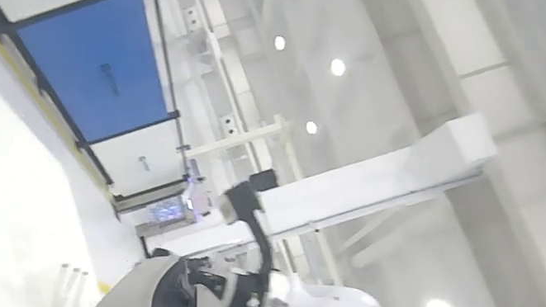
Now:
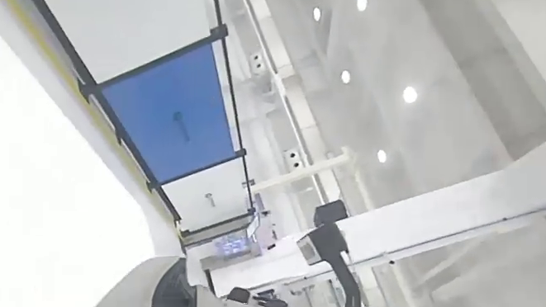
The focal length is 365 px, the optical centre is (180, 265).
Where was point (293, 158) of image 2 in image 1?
[228, 124]
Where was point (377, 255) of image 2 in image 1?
[304, 224]
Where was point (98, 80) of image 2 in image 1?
[13, 18]
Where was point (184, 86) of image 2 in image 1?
[112, 34]
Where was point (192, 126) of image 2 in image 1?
[123, 84]
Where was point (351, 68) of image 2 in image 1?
[285, 34]
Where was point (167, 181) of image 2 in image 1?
[96, 141]
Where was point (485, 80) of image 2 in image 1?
[402, 58]
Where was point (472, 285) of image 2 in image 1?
[382, 250]
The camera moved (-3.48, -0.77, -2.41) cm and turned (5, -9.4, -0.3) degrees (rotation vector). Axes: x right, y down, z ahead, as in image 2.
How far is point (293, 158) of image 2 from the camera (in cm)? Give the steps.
In image 1: (228, 124)
Lens distortion: small
Corrected for the turn = (228, 124) rotated by (-5, 9.4, 0.3) degrees = (289, 156)
Disparity in x = 289 - 293 = -4 px, too small to triangulate
Depth ≈ 439.5 cm
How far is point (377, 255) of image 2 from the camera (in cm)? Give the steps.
In image 1: (304, 224)
Lens distortion: small
Corrected for the turn = (304, 224) rotated by (-5, 9.4, 0.3) degrees = (375, 255)
Disparity in x = 375 - 377 = -2 px, too small to triangulate
Depth ≈ 273.7 cm
